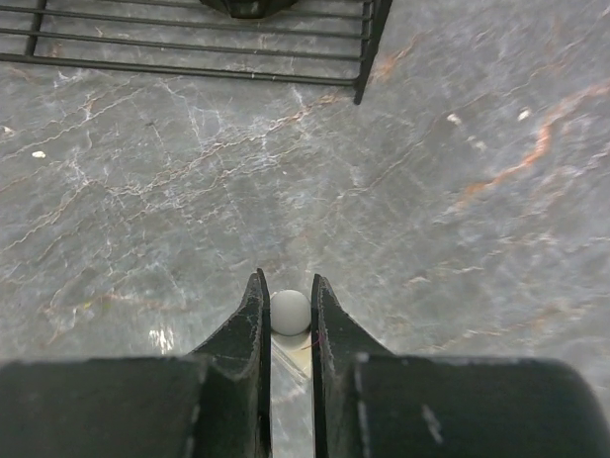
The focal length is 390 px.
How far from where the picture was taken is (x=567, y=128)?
25.6 centimetres

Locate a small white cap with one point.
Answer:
(290, 311)

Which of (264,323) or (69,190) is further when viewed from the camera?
(69,190)

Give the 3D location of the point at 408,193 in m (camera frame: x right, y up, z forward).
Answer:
(0.065, 0.022, 0.244)

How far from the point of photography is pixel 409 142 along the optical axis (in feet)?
0.821

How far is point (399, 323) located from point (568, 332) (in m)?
0.102

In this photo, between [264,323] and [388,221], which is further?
[388,221]

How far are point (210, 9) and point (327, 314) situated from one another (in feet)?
0.798

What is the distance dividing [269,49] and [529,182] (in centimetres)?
19.0

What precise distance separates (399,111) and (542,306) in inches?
5.89

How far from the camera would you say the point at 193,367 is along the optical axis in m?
0.035

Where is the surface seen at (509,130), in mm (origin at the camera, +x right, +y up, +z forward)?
(134, 65, 254)

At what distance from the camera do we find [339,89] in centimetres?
25.6

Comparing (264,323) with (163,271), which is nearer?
(264,323)

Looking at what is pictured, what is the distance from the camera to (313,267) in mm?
233

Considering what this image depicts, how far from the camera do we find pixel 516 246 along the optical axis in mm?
239

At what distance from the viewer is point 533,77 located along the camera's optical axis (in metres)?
0.262

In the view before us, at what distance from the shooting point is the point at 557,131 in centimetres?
25.5
